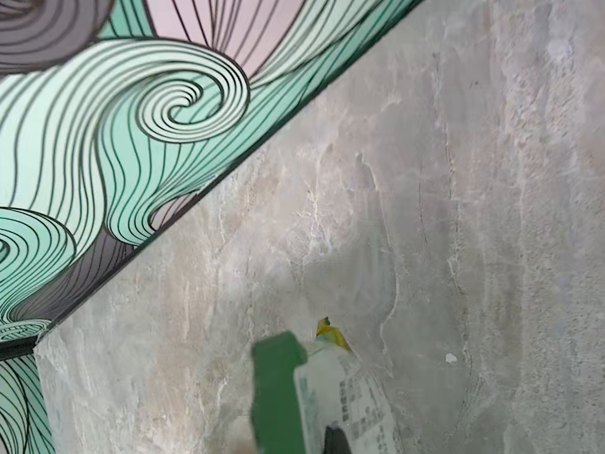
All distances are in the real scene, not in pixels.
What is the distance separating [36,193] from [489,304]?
1.427 ft

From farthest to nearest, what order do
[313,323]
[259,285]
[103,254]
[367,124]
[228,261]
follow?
[103,254] → [228,261] → [259,285] → [313,323] → [367,124]

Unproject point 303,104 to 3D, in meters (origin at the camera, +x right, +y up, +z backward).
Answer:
(0.002, 0.116, -0.372)

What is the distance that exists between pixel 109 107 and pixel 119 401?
0.459 meters

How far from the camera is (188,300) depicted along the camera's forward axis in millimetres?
470

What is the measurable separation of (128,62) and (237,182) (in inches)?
6.54

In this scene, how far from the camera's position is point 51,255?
0.501 metres

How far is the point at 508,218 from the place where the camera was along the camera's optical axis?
0.262m

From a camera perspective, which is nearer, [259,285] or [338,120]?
[338,120]

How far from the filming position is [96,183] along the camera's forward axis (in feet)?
1.301

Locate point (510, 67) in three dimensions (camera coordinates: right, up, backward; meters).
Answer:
(0.151, 0.108, -0.263)

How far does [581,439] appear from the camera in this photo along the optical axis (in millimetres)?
235

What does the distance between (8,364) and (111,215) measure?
1.795ft

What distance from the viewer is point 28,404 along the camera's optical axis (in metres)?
0.749

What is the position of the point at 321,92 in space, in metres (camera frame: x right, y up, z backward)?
(0.020, 0.121, -0.354)

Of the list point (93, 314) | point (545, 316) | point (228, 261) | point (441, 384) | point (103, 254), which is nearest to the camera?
point (545, 316)

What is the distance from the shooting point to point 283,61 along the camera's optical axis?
13.19 inches

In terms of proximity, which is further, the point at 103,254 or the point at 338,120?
the point at 103,254

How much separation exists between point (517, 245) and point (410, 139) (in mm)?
114

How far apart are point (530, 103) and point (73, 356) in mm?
763

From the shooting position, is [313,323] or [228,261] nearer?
[313,323]

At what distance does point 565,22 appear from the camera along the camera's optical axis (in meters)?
0.245

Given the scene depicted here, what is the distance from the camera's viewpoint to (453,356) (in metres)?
0.282
